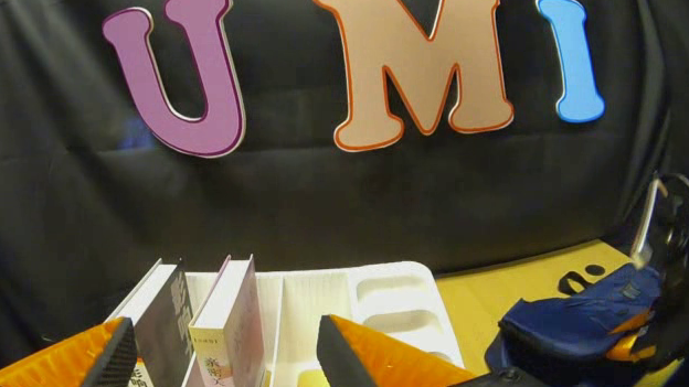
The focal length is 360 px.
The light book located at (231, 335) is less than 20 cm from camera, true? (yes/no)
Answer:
no
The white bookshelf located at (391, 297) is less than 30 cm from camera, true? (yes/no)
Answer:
no
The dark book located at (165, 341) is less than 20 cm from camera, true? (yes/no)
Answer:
no
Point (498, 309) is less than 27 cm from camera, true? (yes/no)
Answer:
no
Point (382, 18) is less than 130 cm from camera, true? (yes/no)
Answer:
yes
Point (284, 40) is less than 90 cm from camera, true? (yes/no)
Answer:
yes
